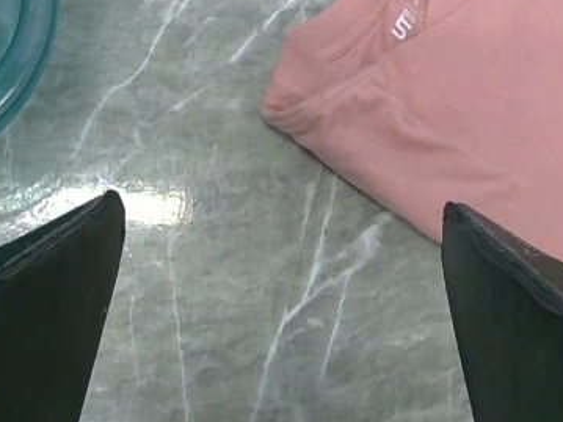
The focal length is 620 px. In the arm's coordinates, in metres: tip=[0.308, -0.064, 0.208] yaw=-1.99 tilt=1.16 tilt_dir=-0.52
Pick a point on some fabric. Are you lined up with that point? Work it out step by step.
Fabric: at (497, 66)
Spot straight below the gripper: (216, 266)
Gap right in the image ≈ 0.167 m
Gap up in the image ≈ 0.127 m
Image right, in the arm's axes = (cos(yaw), sin(yaw)) = (cos(-1.99), sin(-1.99)) = (-0.407, -0.913)
Image up, in the arm's axes = (-sin(yaw), cos(yaw)) = (0.913, -0.407)
Move = gap right × image right + gap up × image up = 0.167 × (-0.407, -0.913) + 0.127 × (0.913, -0.407) = (0.048, -0.204) m
New position = tip + move = (0.308, -0.064) + (0.048, -0.204) = (0.356, -0.268) m
Length of the move = √(0.048² + (-0.204)²) = 0.210 m
Lined up (within 0.02 m)? 0.210 ≥ 0.02, so no
